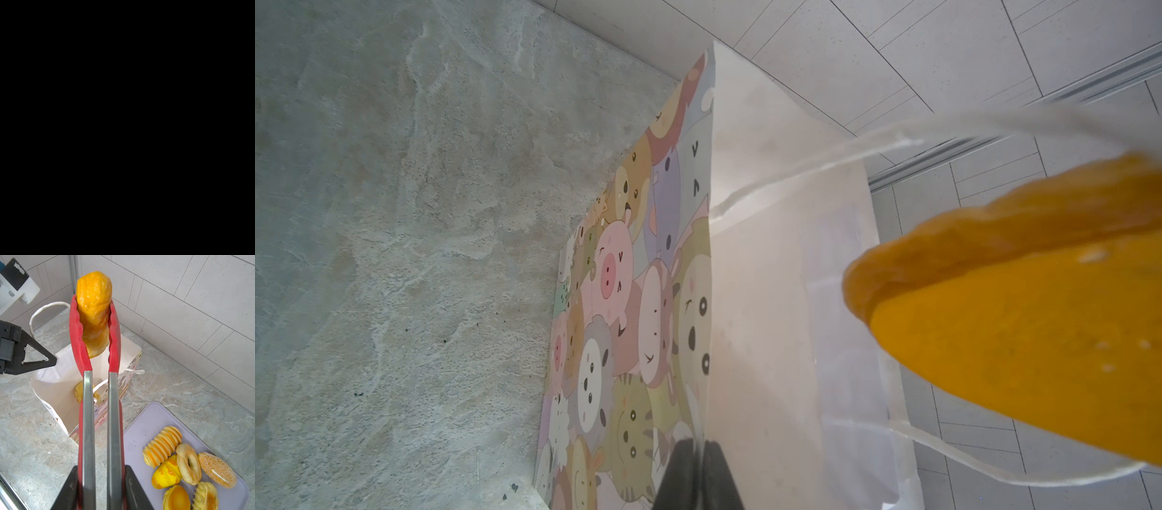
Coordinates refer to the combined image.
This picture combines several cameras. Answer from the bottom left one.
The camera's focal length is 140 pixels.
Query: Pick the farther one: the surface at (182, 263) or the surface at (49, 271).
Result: The surface at (49, 271)
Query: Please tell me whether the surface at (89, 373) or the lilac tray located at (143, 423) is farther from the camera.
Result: The lilac tray located at (143, 423)
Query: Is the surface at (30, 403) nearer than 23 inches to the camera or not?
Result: Yes
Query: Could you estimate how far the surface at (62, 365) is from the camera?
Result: 11 inches
